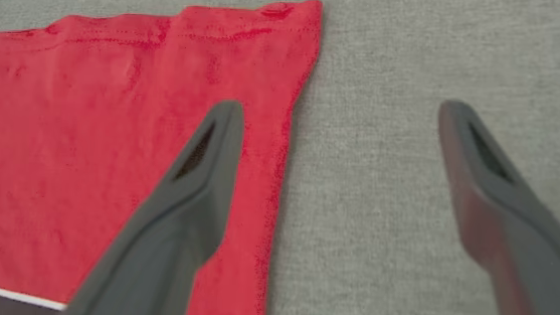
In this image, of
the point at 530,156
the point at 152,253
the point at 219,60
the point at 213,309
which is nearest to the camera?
the point at 152,253

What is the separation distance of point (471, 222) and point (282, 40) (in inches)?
6.65

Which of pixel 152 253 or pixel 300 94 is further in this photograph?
pixel 300 94

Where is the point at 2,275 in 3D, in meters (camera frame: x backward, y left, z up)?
(-0.243, 0.125, -0.052)

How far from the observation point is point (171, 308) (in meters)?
0.074

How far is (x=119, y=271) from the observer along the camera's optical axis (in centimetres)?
7.3

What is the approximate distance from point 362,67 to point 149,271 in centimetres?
16.4

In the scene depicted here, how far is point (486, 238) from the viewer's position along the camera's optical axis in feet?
0.270

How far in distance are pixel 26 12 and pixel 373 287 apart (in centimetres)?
26.5

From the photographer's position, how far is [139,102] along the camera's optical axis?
0.251 meters

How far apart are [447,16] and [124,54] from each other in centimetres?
16.8

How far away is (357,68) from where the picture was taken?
0.218m

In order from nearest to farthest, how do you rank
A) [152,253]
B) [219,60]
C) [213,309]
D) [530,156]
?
[152,253] < [530,156] < [213,309] < [219,60]

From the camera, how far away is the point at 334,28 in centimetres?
23.1

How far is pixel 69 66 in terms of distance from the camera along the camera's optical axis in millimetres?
276

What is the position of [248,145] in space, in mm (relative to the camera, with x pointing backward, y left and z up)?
(-222, 14, 6)

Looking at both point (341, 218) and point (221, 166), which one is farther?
point (341, 218)

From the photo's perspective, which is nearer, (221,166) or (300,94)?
(221,166)

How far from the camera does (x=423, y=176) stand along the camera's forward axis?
19.3 centimetres

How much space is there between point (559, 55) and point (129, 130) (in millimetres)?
199

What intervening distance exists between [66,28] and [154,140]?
0.343 ft

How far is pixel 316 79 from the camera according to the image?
0.224 m

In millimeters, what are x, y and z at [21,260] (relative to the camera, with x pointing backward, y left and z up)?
(-242, 116, -45)
